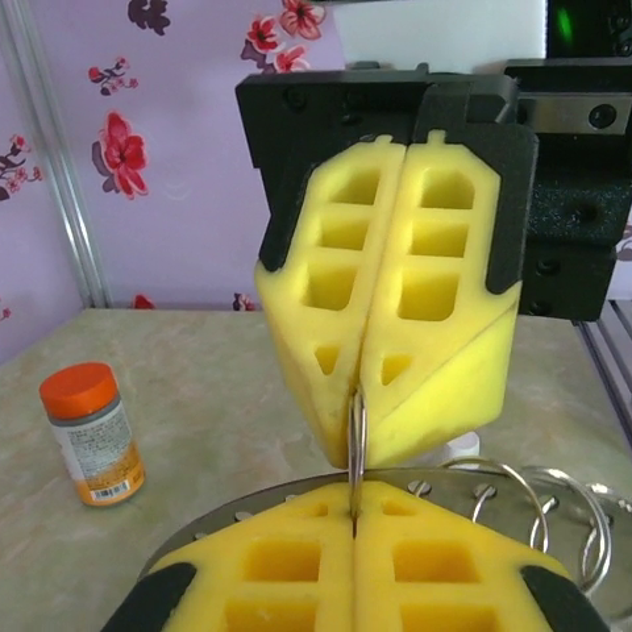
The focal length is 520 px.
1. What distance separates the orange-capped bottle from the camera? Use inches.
approx. 14.7 inches
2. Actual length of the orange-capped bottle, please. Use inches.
approx. 4.5 inches
